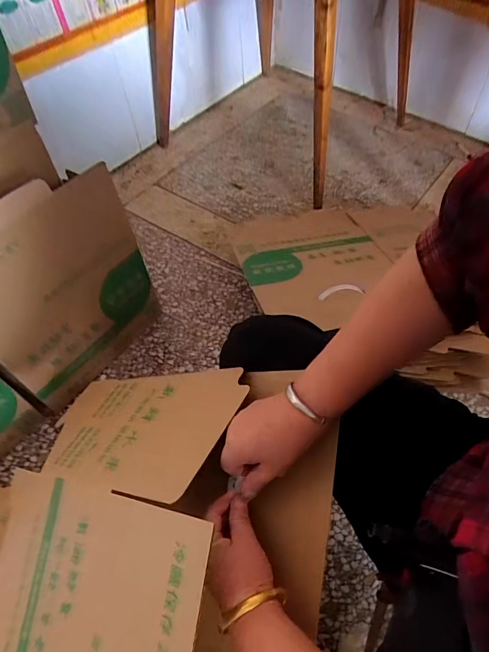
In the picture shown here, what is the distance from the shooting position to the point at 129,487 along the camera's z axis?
40.1 centimetres

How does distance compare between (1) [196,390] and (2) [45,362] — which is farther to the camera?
(2) [45,362]

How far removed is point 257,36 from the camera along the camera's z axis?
2.441 meters

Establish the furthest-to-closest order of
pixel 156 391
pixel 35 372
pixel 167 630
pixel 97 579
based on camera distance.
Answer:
pixel 35 372
pixel 156 391
pixel 97 579
pixel 167 630

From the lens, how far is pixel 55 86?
1586 mm

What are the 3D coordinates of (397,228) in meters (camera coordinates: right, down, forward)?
(0.463, -0.261, 1.196)

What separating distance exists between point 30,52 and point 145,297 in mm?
876

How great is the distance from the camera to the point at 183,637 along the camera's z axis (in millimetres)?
255

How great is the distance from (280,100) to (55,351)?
165.5 cm

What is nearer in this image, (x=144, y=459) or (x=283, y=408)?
(x=283, y=408)

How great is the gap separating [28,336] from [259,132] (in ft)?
4.656

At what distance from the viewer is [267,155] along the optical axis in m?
1.806

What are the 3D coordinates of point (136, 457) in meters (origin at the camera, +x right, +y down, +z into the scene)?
(-0.119, 0.158, 0.444)

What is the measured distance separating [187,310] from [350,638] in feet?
2.984

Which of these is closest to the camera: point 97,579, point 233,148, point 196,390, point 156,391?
point 97,579

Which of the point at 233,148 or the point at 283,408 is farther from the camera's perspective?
the point at 233,148

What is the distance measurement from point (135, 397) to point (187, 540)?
1.006 ft

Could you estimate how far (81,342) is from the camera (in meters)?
0.974

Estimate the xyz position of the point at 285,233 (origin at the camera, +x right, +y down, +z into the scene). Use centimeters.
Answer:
(12.7, -22.6, 116.7)

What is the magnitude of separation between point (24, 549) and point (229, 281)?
0.872 m

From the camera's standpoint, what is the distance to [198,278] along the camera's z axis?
1.271 meters

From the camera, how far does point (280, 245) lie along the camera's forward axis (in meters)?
1.152

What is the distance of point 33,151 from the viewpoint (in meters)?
0.965
